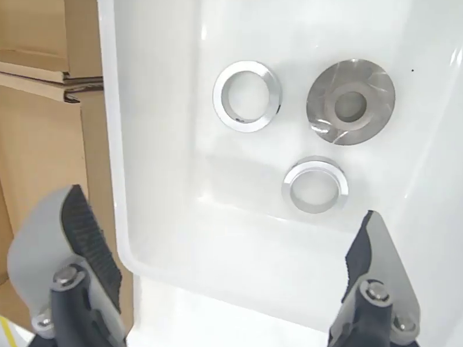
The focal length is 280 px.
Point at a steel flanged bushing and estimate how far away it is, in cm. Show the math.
Position in the image: (352, 97)
Endpoints: (306, 102), (394, 102)
Size in pixels = 394 − 306 = 88 px
Actual size ≈ 5.5 cm
Depth = focal length × actual size / size in pixels = 280 × 5.5 / 88 = 17.5 cm
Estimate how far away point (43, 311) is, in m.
0.080
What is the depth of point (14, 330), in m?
2.242
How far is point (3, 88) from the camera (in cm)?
28.4
